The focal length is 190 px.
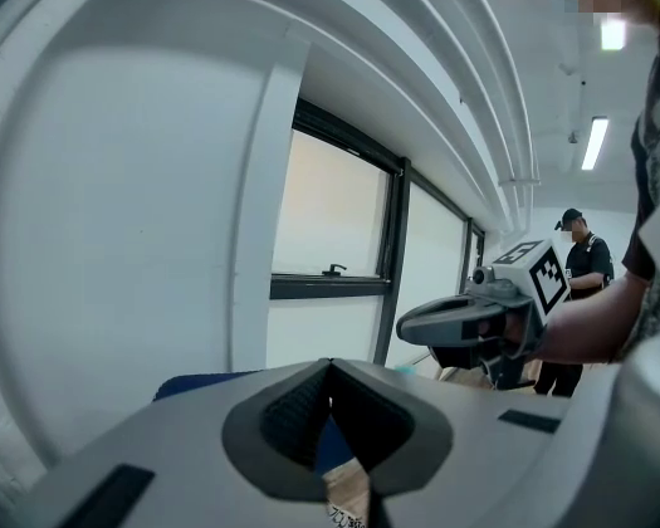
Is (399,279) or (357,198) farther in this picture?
(399,279)

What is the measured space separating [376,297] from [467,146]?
1356mm

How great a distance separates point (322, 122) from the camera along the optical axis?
0.808 metres

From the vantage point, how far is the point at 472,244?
242.2 cm

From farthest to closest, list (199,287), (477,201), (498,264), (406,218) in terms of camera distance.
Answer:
1. (477,201)
2. (406,218)
3. (199,287)
4. (498,264)

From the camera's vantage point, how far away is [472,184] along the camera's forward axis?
4.646 ft

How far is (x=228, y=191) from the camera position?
400 mm

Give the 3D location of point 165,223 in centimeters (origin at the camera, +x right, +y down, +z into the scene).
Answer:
(-35.7, -8.9, 32.9)

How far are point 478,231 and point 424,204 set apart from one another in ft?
5.544

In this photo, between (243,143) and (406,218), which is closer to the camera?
(243,143)

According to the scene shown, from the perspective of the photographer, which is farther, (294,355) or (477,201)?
(477,201)

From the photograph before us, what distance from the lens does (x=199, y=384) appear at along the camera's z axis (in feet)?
0.841

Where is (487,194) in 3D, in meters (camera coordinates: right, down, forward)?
(1.793, -0.794, 1.738)

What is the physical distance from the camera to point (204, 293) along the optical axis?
0.393 m

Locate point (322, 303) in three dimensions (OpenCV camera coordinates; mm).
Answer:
(-39, 207, 972)

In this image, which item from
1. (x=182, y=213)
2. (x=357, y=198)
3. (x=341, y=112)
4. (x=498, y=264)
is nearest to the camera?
(x=498, y=264)

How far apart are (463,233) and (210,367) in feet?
9.143

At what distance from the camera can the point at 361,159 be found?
1.001 meters

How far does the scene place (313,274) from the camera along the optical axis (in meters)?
0.972

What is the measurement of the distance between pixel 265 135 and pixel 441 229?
1.874 meters

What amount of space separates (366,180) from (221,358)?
1137 millimetres

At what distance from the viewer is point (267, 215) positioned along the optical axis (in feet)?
1.460

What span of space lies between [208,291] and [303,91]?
3.056 feet
